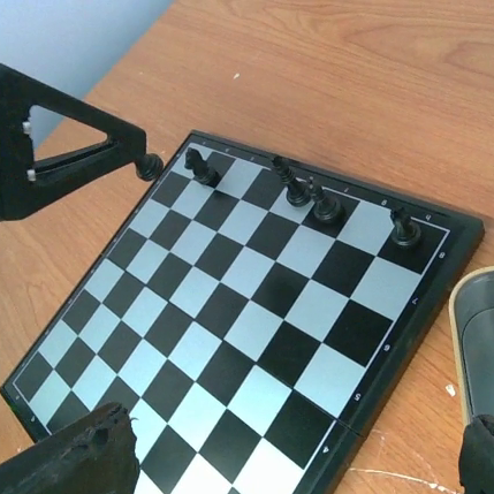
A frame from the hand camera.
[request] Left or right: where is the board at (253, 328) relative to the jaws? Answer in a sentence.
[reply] With the gripper as reference, the board at (253, 328) sits to the left.
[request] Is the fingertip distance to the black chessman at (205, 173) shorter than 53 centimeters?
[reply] Yes.
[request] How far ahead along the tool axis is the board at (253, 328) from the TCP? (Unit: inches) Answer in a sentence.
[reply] The forward distance from the fingertips along the approach axis to the board at (253, 328) is 6.9 inches.
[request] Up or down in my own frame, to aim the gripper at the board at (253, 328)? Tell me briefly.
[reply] It's down in the gripper's frame.
